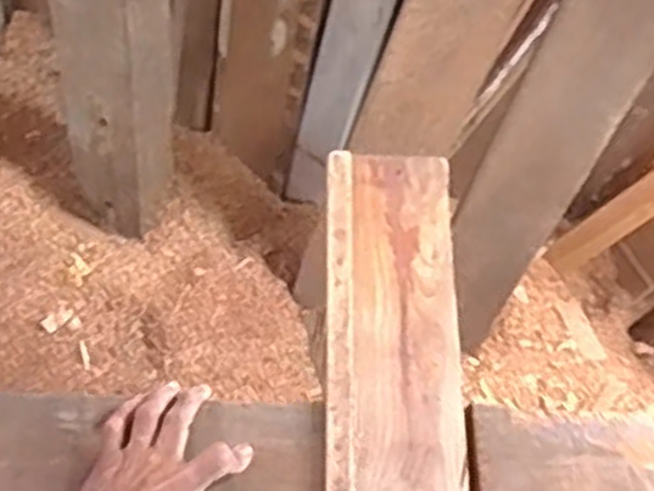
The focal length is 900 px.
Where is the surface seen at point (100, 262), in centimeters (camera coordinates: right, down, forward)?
(-30.2, 2.3, 119.1)

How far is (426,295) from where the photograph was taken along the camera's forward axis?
31.97 inches

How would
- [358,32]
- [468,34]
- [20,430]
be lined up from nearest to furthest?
[20,430] → [468,34] → [358,32]

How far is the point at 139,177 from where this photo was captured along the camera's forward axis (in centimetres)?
117.6

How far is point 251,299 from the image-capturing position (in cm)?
124.0

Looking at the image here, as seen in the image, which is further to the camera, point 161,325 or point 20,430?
point 161,325

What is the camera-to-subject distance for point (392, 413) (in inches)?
29.95

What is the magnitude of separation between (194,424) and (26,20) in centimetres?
71.5

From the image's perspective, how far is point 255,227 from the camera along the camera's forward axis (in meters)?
1.297

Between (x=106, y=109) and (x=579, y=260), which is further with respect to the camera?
(x=579, y=260)

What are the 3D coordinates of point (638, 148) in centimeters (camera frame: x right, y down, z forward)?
(43.6, -13.6, 126.0)

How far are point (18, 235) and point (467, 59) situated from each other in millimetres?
603

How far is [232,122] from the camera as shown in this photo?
1307 mm

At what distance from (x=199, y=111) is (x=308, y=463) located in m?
0.698

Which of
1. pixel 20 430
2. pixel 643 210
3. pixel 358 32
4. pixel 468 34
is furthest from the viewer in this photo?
pixel 643 210

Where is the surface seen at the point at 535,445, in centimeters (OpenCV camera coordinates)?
(17.8, 17.0, 76.0)

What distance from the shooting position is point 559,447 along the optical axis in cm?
76.1

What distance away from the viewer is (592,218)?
133.8cm

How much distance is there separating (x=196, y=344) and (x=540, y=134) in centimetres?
51.6

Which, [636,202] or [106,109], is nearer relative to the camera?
[106,109]

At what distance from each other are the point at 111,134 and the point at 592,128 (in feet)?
1.924

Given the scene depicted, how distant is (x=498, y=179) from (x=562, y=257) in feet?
1.040

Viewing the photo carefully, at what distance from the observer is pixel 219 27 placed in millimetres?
1196
